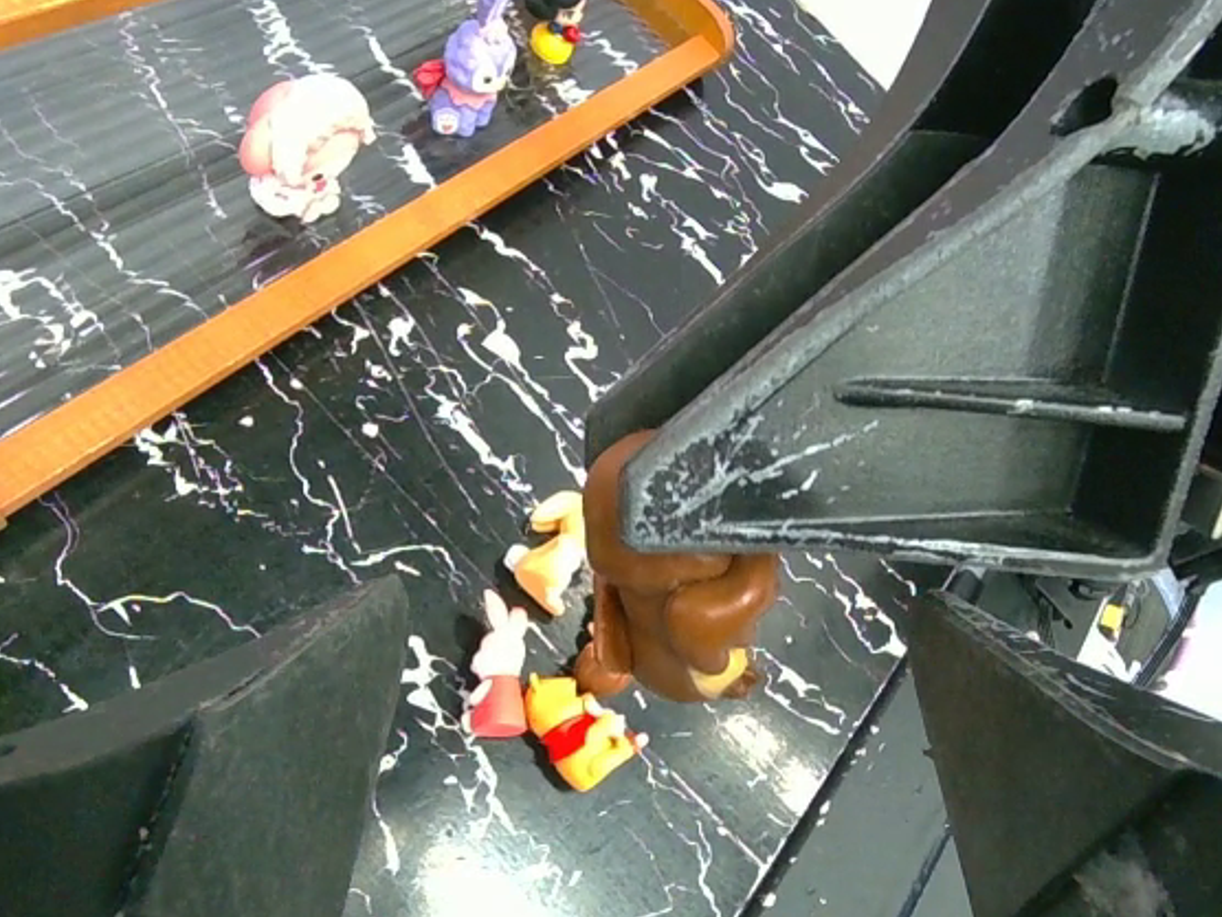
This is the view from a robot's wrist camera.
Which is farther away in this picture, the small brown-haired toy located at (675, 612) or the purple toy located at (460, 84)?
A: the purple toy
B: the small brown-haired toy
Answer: A
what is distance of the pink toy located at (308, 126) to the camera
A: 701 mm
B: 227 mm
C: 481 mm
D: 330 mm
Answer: D
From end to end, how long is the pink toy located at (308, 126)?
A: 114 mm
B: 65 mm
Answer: B
